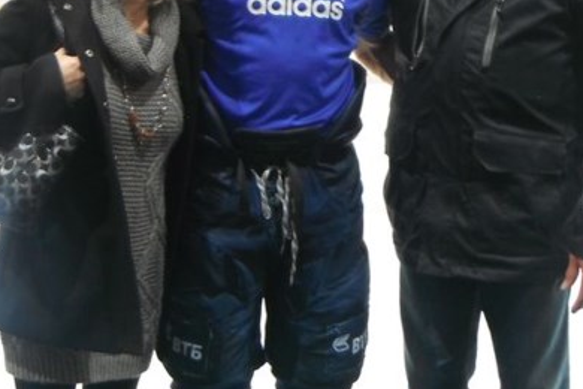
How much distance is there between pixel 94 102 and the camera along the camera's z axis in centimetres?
161

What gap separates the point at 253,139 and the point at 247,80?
96 mm

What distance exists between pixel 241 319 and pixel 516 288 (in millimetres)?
448

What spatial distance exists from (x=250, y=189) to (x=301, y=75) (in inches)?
7.8

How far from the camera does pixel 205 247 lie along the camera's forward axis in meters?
1.75

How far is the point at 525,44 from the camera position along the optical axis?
5.52ft

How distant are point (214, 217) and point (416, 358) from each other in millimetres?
430

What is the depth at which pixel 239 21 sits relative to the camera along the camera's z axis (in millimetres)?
1726

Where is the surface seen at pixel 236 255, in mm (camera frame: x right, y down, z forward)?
(-88, 96, 1753)

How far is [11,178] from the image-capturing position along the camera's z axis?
1.57 metres

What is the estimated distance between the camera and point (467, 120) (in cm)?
172

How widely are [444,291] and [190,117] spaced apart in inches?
20.2

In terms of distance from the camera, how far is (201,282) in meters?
1.76

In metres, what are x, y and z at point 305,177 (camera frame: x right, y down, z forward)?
(0.02, -0.03, 1.75)

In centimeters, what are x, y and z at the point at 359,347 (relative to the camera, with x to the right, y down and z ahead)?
(11, 26, 186)

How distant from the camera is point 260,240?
1.75 meters

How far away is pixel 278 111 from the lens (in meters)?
1.73

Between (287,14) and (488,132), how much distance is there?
37cm
